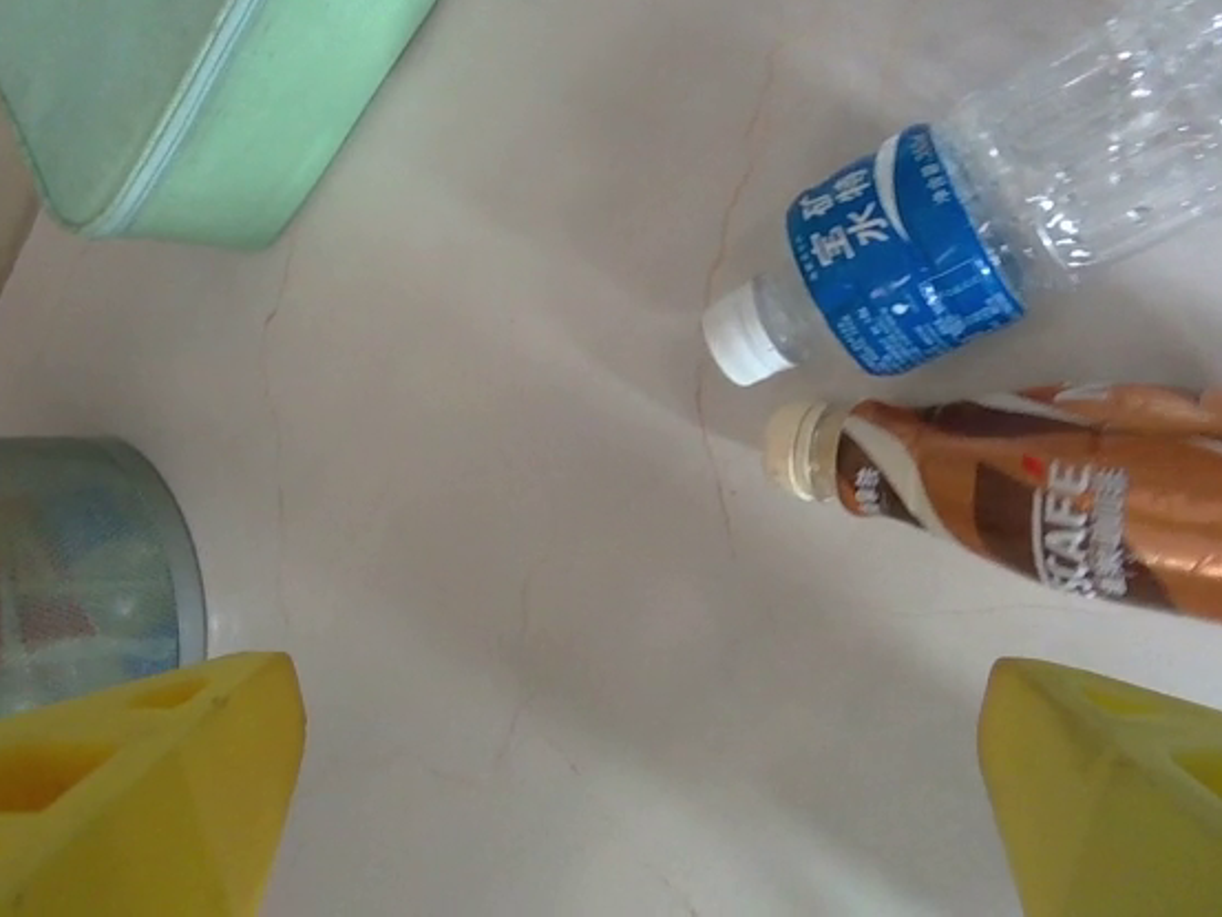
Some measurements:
1. Need depth of the bottle at (x=1167, y=122) from the camera.
0.20 meters
2. Width of the blue label greater than 0.03 meters?
yes
